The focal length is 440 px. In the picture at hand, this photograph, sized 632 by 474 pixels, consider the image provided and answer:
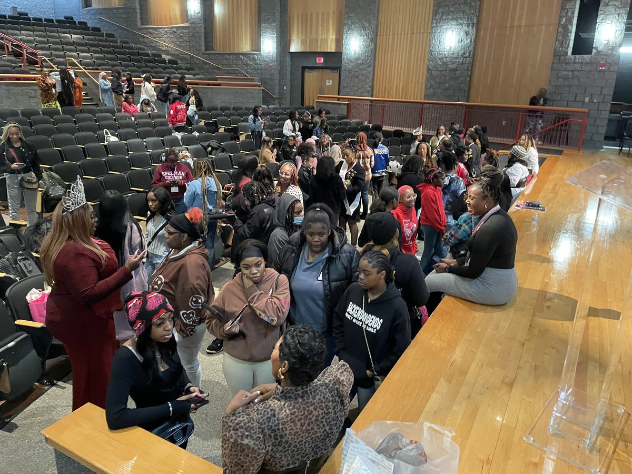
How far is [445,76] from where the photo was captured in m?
14.5

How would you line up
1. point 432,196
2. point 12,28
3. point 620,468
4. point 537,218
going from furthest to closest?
1. point 12,28
2. point 537,218
3. point 432,196
4. point 620,468

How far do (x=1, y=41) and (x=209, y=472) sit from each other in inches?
607

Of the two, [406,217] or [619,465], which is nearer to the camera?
[619,465]

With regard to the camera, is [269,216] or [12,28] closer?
[269,216]

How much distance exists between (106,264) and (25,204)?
4819mm

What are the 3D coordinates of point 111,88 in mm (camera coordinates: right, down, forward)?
(-5288, -3845, 11461)

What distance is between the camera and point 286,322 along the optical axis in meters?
2.83

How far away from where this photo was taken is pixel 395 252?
8.89 feet

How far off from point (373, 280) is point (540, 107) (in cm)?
1144

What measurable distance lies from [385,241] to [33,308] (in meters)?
2.54

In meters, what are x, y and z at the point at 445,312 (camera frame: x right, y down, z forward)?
(0.98, 0.57, 3.36)

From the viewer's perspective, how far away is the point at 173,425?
212cm

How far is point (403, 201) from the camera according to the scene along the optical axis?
4.01 m

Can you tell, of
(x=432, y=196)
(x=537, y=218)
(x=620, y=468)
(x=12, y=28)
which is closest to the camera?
(x=620, y=468)

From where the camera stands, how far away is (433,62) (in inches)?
577

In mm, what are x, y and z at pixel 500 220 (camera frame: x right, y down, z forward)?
(1236, -111, 2969)

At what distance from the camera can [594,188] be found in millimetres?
2406

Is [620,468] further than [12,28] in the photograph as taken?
No

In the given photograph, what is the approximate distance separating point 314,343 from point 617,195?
174 cm

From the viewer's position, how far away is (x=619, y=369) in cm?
285

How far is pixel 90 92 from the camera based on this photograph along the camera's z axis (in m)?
13.1

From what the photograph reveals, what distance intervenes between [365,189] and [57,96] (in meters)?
8.05
